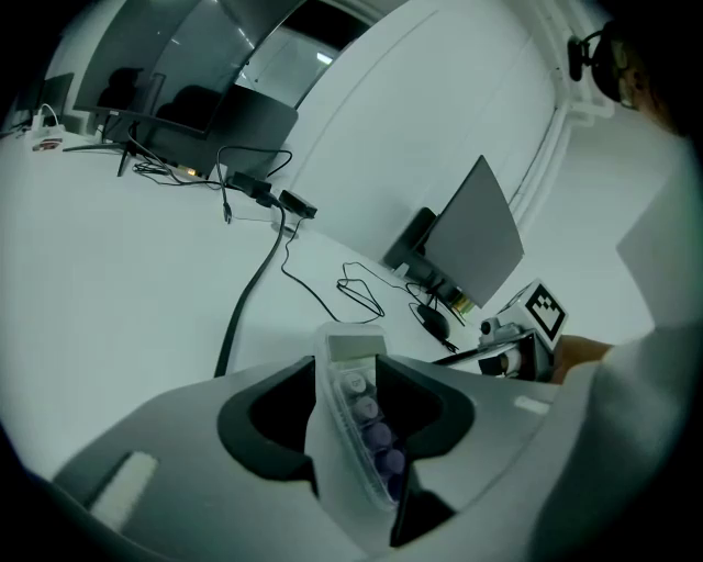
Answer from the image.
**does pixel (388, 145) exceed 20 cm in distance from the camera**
yes

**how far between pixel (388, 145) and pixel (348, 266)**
approx. 44.1 cm

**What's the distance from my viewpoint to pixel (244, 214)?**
approx. 27.8 cm

